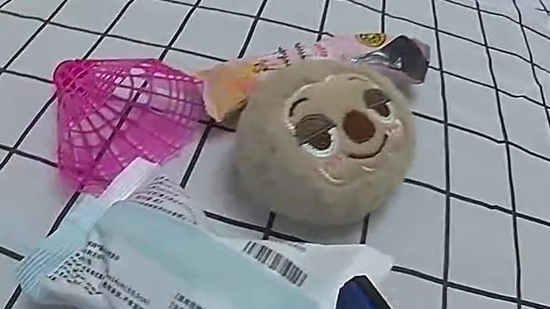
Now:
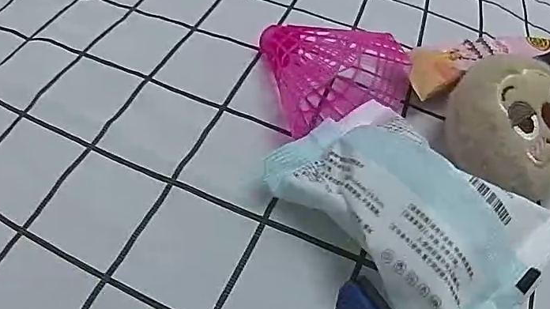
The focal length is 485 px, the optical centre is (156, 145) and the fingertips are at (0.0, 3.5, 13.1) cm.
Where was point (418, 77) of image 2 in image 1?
[215, 96]
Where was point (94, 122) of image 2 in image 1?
out of view
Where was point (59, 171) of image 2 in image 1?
out of view
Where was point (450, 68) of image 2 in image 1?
[253, 82]
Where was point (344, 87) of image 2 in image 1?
[139, 114]
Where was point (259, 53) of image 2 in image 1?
[57, 89]
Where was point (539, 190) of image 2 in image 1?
[345, 211]
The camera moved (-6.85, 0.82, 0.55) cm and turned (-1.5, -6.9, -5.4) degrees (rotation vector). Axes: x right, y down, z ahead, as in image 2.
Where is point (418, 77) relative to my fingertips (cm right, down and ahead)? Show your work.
Same point in image 1: (215, 96)
Lens distortion: too large to triangulate
Depth by eye ~ 20.1 cm
Right of the camera ~ 12.2 cm
Down from the camera ~ -3.2 cm
From the fingertips = (right, down, depth) - fingertips = (12.2, -3.2, 20.1) - (0.0, 3.5, 13.1) = (12.2, -6.7, 7.0) cm
If I closed now, would that point be between the fingertips? no
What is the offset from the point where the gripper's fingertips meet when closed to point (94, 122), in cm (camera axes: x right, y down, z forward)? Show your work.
Same point in image 1: out of view, so can't triangulate
Depth by eye ~ 21.3 cm
Right of the camera = (x - centre x) * depth / focal length = (94 - 156) * 21.3 / 485 = -2.7 cm
Down from the camera = (y - centre y) * depth / focal length = (122 - 145) * 21.3 / 485 = -1.0 cm
From the fingertips = (right, down, depth) - fingertips = (-2.7, -1.0, 21.3) - (0.0, 3.5, 13.1) = (-2.7, -4.5, 8.2) cm
If I closed now, would that point be between the fingertips? no
